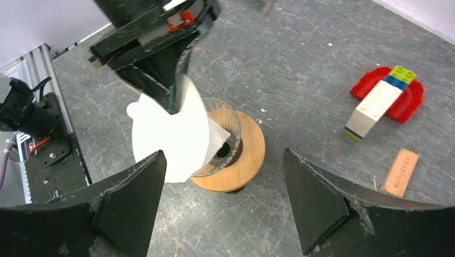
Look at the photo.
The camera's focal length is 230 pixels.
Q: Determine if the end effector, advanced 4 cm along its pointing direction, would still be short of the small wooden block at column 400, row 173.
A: yes
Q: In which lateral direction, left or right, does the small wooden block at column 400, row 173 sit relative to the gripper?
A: right
